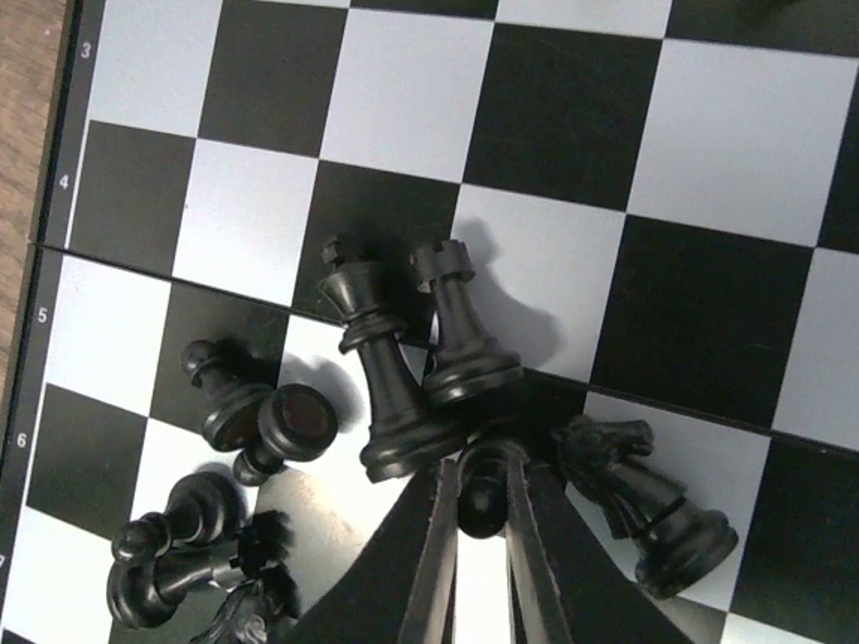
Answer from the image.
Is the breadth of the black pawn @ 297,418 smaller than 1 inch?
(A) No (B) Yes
B
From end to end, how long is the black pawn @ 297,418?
0.8 inches
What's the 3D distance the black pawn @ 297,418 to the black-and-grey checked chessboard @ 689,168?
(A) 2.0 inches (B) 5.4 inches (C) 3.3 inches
C
